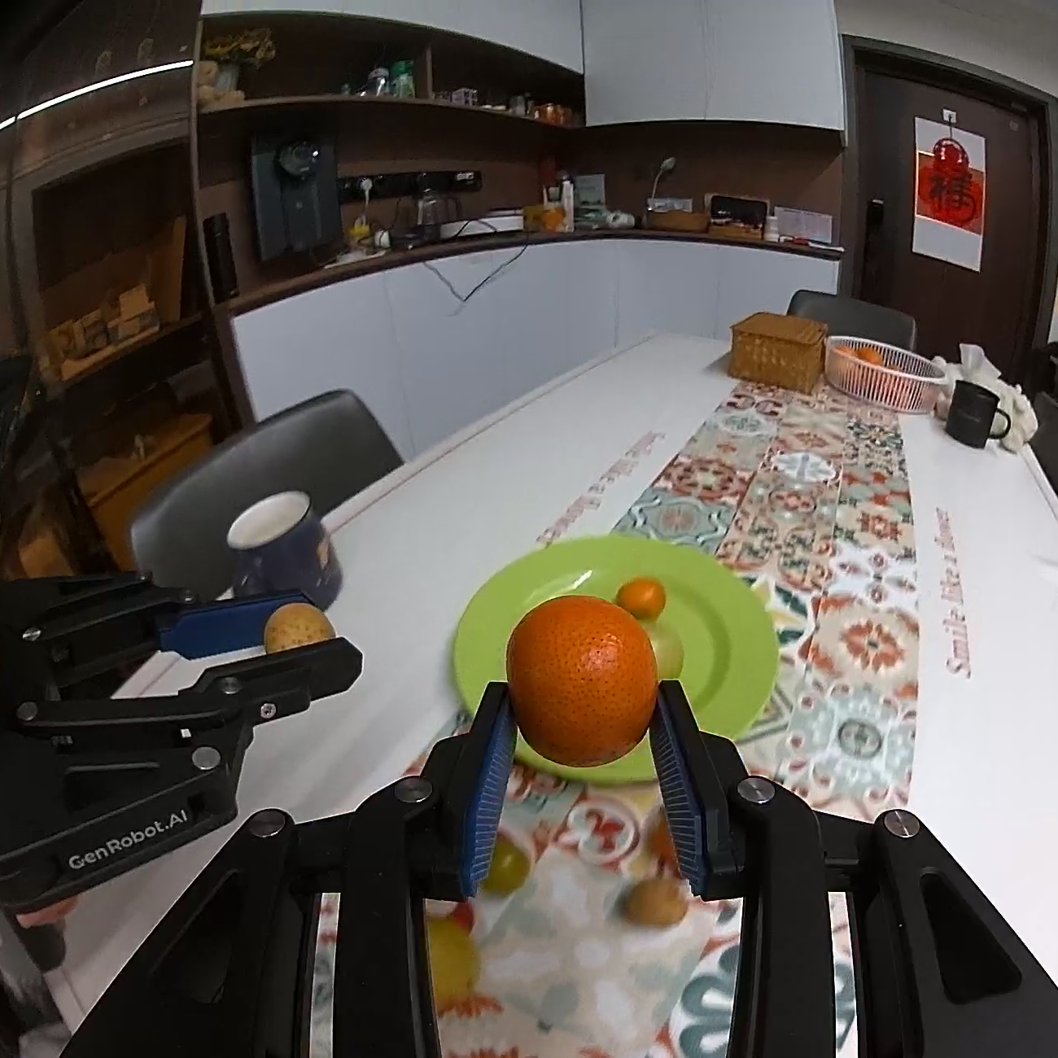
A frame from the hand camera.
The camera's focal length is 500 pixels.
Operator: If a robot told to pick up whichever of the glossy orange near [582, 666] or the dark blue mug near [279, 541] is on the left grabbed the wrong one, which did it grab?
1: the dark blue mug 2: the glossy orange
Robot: 2: the glossy orange
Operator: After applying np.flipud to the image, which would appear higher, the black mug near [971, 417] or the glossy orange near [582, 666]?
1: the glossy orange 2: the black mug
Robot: 1: the glossy orange
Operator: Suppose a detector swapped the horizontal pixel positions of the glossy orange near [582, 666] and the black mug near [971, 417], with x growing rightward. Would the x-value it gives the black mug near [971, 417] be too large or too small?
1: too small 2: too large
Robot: 1: too small
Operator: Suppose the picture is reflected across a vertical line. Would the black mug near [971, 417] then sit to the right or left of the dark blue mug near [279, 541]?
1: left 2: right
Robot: 1: left
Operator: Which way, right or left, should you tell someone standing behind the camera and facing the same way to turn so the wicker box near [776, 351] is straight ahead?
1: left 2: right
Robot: 2: right
